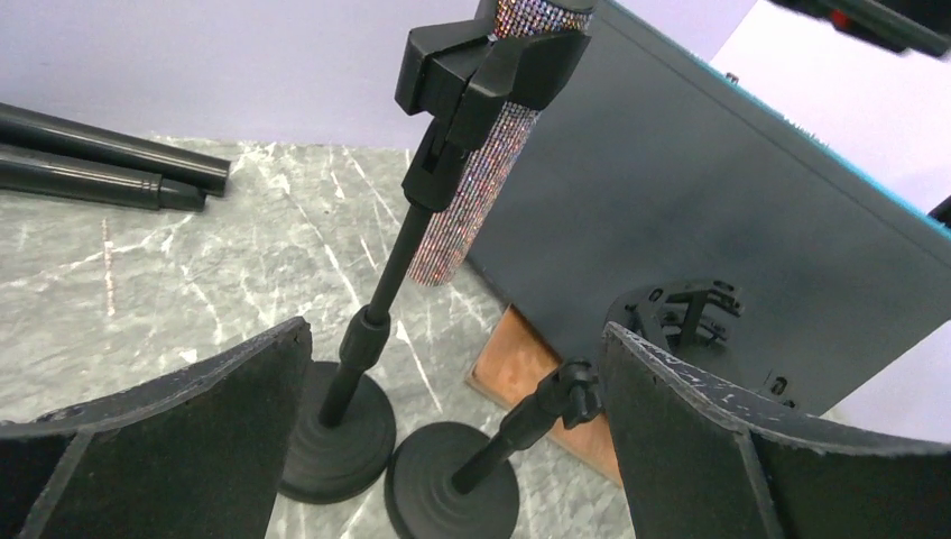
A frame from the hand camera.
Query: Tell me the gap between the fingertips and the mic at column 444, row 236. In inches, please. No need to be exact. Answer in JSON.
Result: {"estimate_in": 5}
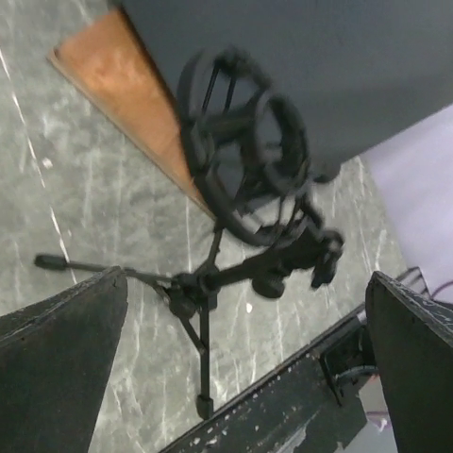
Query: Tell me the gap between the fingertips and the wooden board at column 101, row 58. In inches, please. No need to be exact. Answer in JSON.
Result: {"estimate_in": 13}
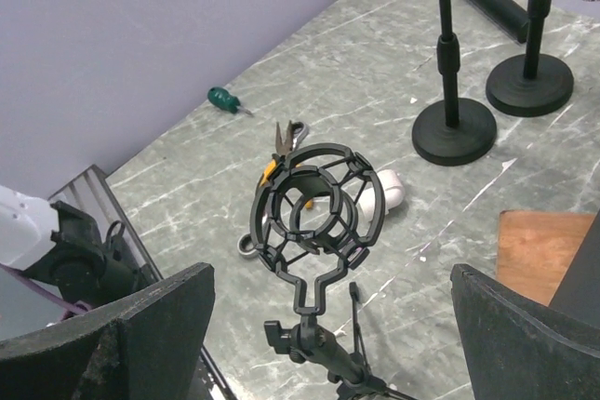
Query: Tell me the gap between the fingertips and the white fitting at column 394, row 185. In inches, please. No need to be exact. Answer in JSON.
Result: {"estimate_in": 14}
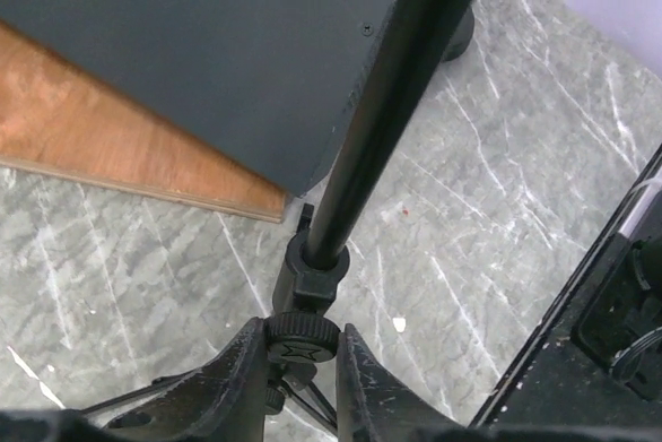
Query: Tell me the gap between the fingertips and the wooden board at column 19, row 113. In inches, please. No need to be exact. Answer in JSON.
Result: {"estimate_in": 10}
